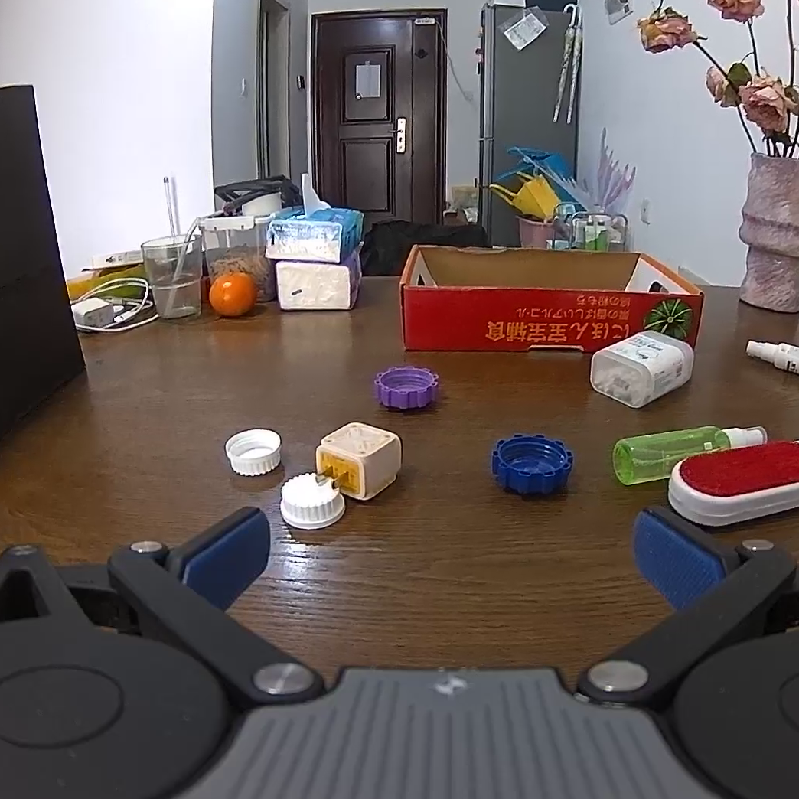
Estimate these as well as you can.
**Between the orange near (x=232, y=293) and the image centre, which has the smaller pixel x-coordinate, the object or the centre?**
the object

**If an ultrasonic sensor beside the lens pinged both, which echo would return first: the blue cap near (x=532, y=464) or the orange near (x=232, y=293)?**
the blue cap

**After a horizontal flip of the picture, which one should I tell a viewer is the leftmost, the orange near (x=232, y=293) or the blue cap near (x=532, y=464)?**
the blue cap

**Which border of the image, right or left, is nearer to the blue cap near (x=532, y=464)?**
right

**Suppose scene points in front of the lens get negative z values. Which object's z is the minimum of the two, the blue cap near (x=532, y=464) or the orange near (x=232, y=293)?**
the orange

